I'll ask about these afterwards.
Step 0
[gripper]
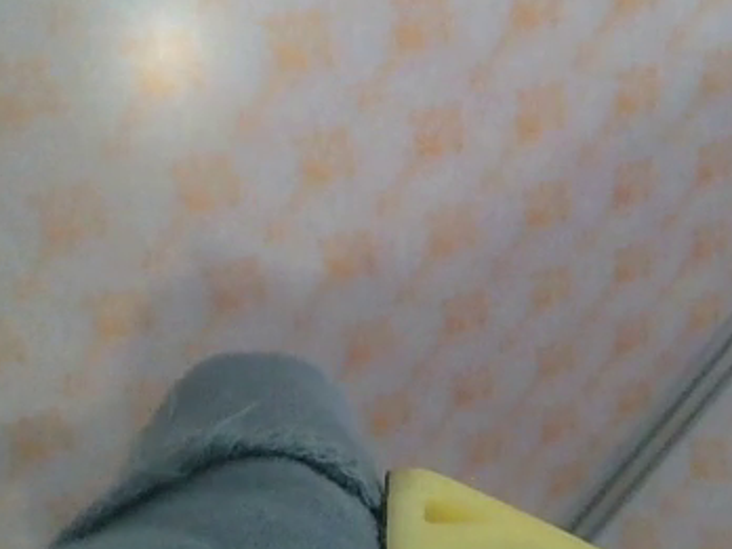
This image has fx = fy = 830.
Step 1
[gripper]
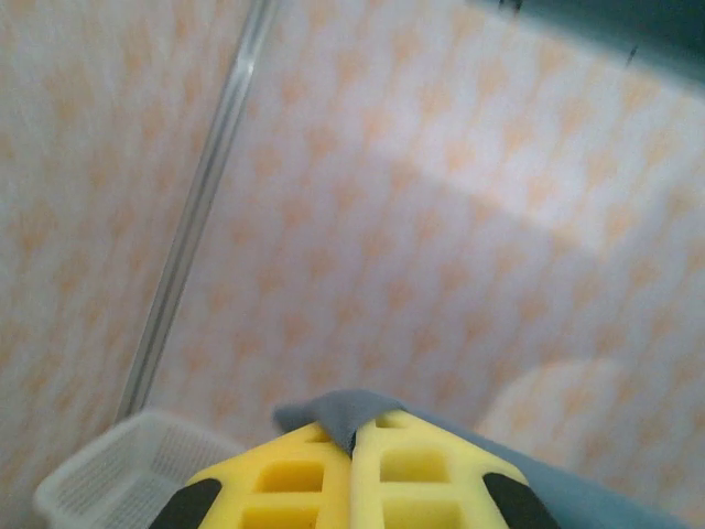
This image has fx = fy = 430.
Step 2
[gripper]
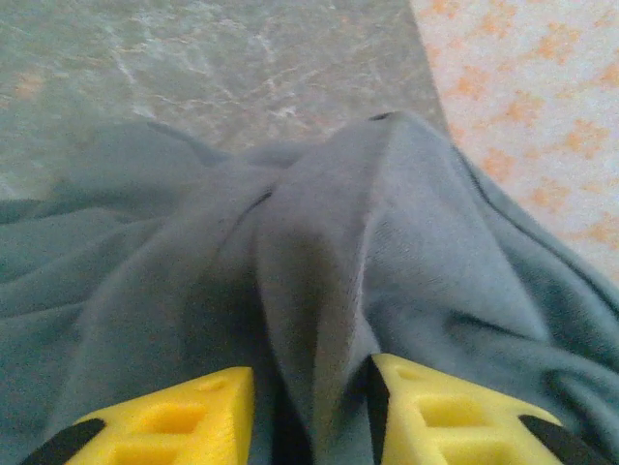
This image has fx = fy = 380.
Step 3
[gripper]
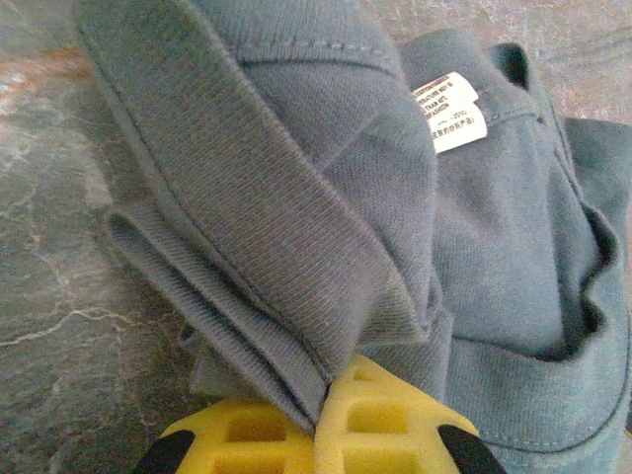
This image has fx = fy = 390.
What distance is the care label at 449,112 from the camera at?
Approx. 10.7 cm
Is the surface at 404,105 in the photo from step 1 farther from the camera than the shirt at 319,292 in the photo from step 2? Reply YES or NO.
YES
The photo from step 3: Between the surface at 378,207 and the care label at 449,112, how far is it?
Approx. 4.7 cm
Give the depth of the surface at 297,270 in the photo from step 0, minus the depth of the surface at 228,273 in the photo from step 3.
59.7 cm
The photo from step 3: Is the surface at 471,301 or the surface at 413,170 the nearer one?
The surface at 413,170
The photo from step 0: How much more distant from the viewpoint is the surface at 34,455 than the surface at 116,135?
Approx. 11.2 cm
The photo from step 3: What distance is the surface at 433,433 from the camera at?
Approx. 6.3 cm
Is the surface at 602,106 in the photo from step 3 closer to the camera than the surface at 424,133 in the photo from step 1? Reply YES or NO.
YES
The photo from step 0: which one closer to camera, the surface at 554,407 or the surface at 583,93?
The surface at 583,93
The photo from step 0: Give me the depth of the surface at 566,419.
Approx. 91.1 cm
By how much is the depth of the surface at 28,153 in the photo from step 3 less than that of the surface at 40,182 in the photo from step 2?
15.1 cm
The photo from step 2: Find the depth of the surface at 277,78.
Approx. 36.5 cm
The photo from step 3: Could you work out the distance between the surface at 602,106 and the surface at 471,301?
Approx. 22.0 cm
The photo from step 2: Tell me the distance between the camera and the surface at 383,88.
Approx. 49.6 cm
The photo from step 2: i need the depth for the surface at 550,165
Approx. 58.2 cm
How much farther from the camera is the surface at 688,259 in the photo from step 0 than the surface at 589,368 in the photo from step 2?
75.3 cm
